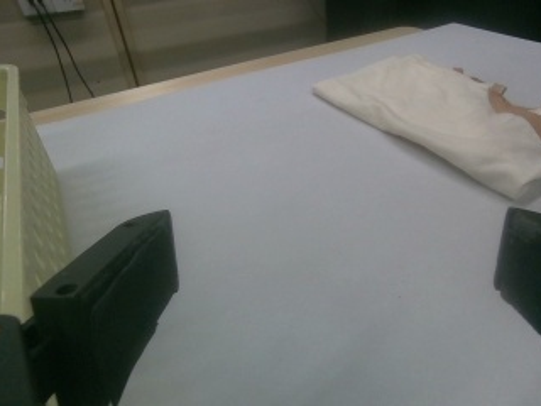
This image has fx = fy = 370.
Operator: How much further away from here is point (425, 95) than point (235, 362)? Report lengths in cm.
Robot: 18.7
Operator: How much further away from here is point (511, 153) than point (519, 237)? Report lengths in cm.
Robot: 16.1
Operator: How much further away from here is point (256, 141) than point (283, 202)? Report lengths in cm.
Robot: 6.9
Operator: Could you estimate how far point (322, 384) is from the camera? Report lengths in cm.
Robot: 15.3
